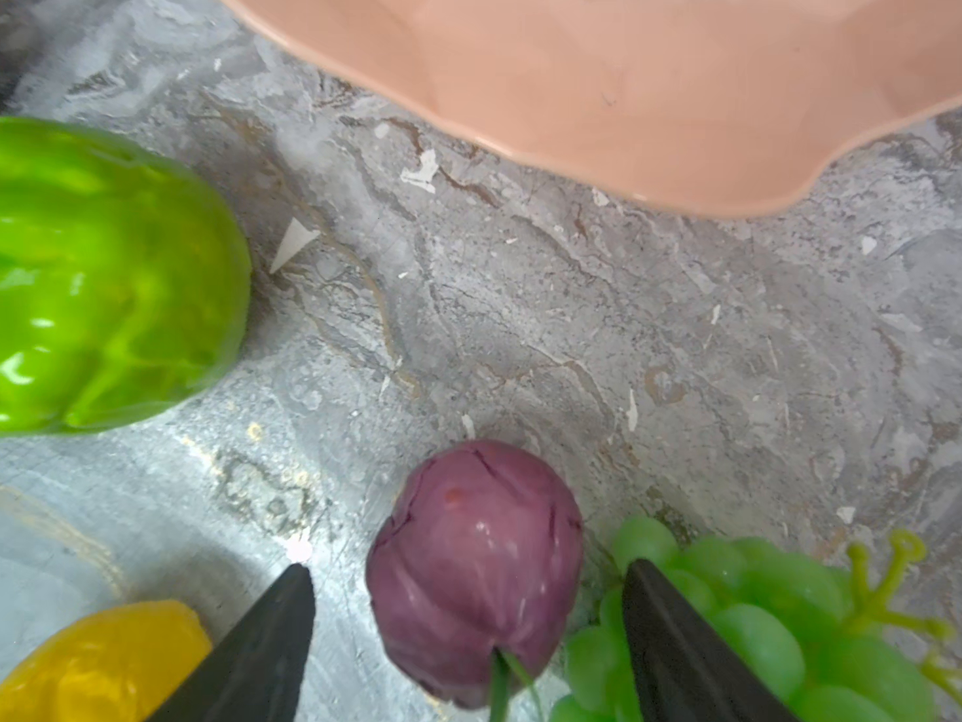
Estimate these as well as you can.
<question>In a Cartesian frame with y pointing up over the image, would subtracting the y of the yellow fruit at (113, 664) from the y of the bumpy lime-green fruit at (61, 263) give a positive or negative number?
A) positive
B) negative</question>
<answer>A</answer>
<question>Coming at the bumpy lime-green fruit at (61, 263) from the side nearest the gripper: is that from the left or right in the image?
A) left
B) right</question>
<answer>B</answer>
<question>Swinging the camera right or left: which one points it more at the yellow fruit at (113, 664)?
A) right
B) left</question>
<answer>B</answer>
